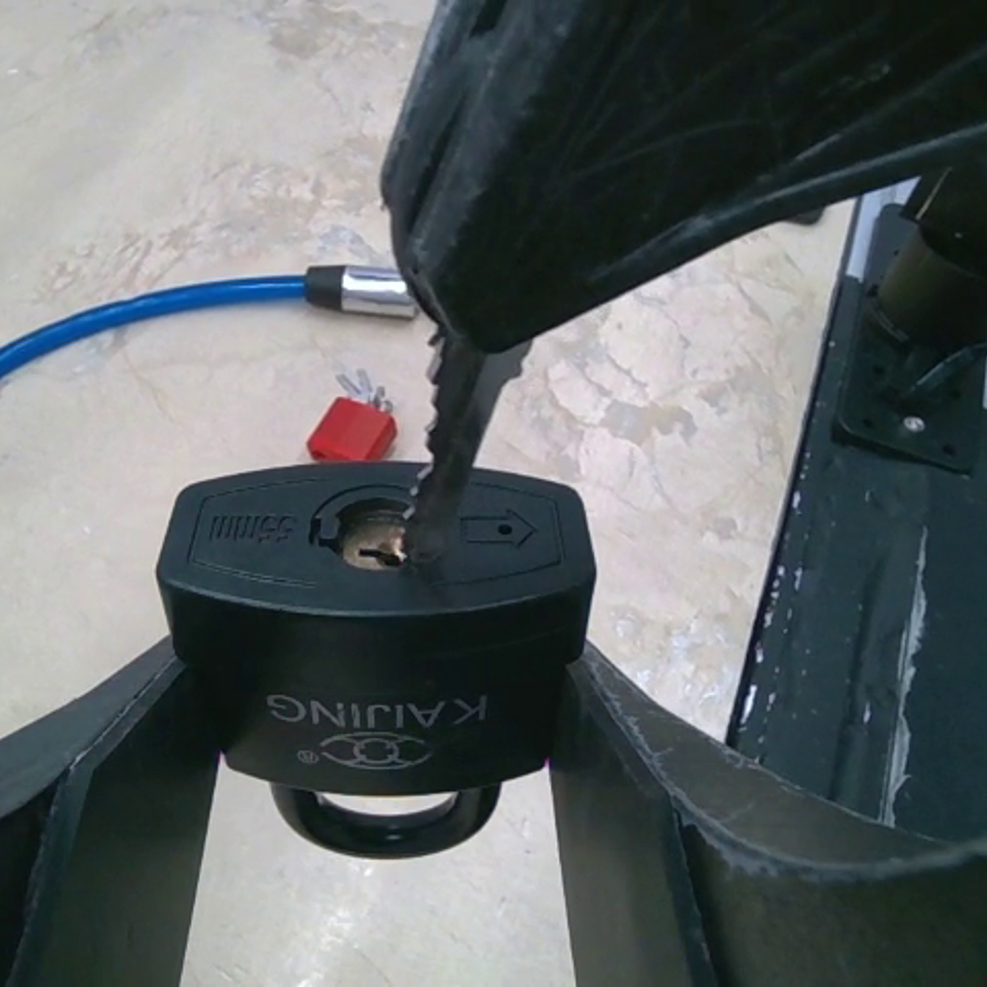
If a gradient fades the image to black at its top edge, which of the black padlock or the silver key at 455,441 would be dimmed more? The silver key.
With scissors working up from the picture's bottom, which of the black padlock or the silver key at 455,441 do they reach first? The black padlock.
